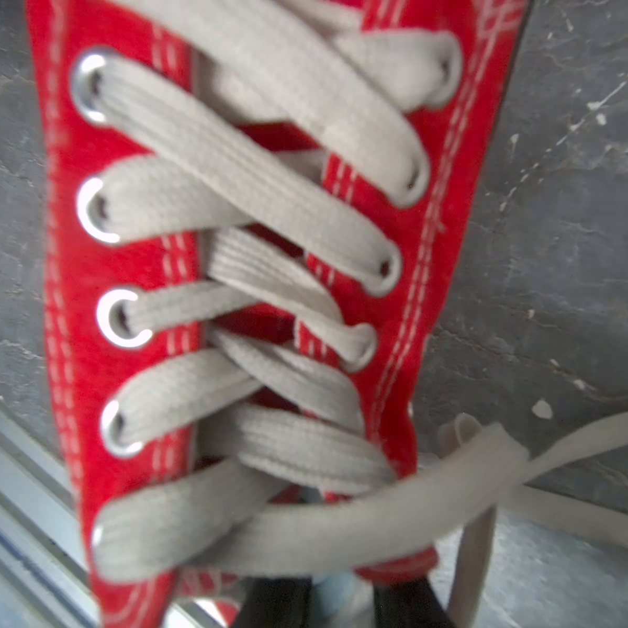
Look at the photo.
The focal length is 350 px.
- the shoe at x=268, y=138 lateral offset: 14 millimetres left
